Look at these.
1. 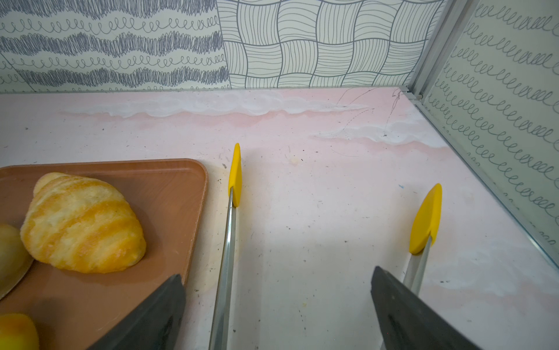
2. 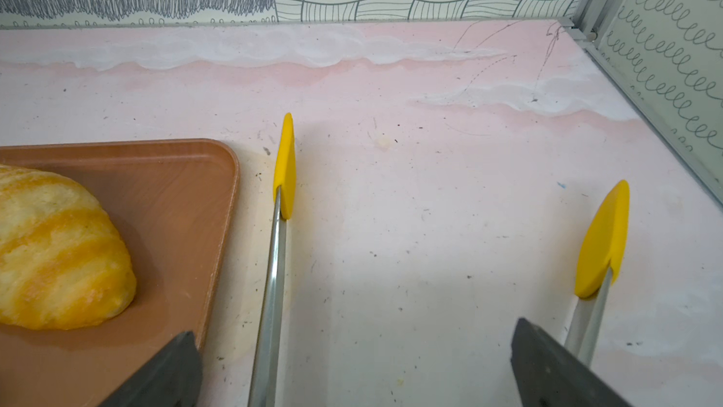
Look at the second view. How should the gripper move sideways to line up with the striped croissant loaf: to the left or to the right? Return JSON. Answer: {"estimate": "left"}
